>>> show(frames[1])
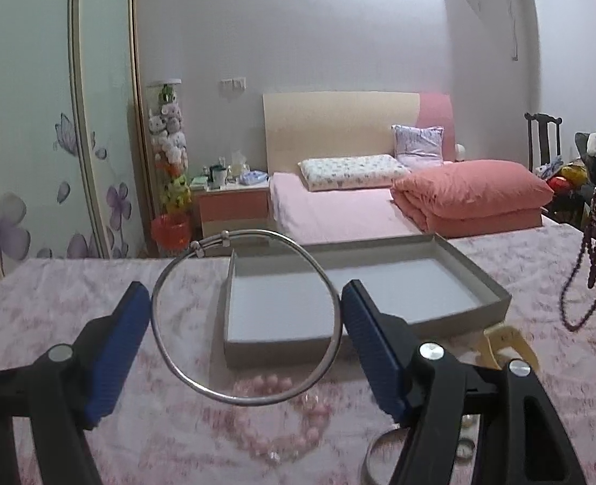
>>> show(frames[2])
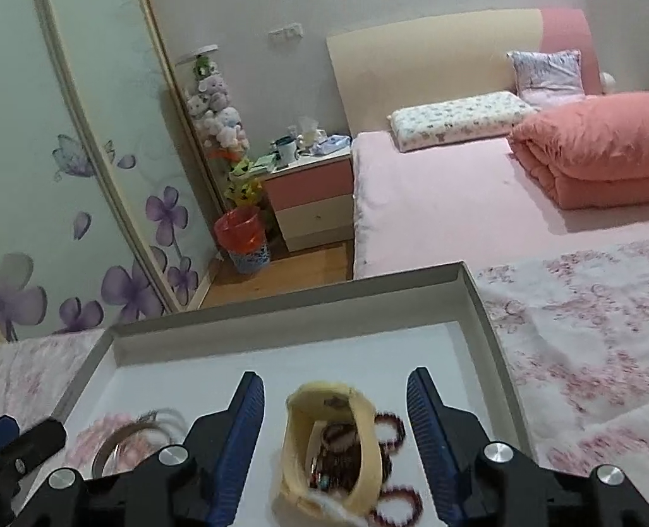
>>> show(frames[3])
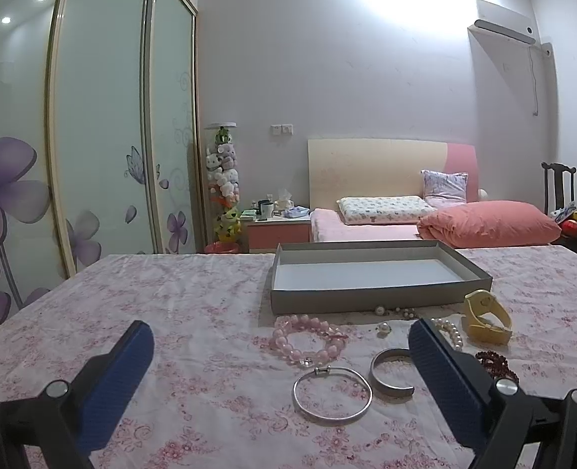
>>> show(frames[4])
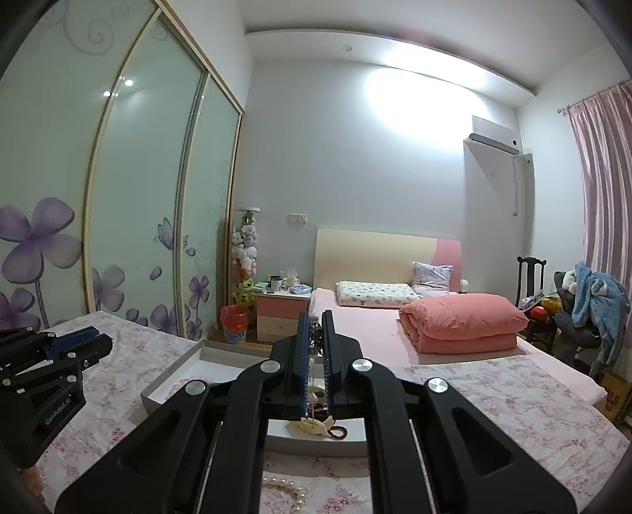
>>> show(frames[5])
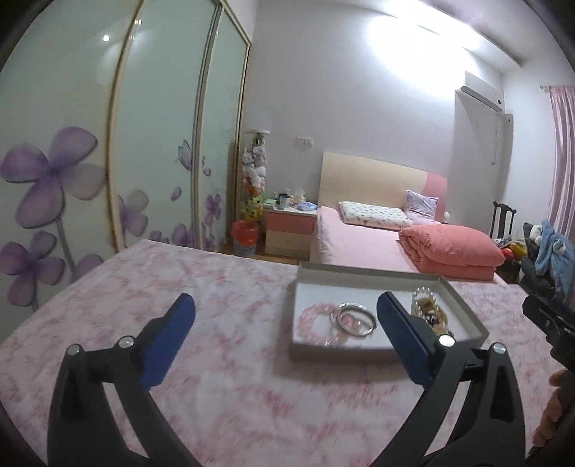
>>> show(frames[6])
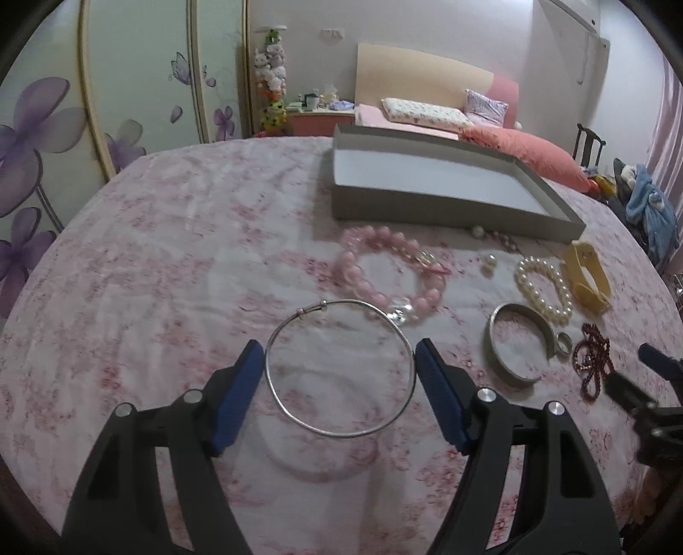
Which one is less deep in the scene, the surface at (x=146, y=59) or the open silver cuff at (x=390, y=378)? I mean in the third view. the open silver cuff at (x=390, y=378)
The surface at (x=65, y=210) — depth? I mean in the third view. 0.89 meters
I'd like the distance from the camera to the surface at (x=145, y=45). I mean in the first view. 1.83 meters
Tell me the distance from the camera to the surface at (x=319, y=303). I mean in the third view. 0.38 meters
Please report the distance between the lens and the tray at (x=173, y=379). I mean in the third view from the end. 0.30 meters
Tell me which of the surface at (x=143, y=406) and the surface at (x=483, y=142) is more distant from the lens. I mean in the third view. the surface at (x=483, y=142)
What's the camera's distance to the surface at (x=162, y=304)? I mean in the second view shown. 1.63 meters
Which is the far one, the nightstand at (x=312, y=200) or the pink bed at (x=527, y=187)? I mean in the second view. the nightstand
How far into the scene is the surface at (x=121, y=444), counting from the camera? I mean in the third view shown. 0.17 meters
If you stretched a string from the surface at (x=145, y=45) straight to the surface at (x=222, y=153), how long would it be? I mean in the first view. 0.98 meters
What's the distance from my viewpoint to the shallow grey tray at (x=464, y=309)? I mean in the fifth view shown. 0.29 meters
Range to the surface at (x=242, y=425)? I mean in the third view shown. 0.21 meters
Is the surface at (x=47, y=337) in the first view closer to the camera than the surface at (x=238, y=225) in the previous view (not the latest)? yes
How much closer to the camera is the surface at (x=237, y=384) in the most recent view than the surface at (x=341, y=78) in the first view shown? 2.05 meters
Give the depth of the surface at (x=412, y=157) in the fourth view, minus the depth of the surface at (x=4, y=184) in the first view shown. 1.44 meters
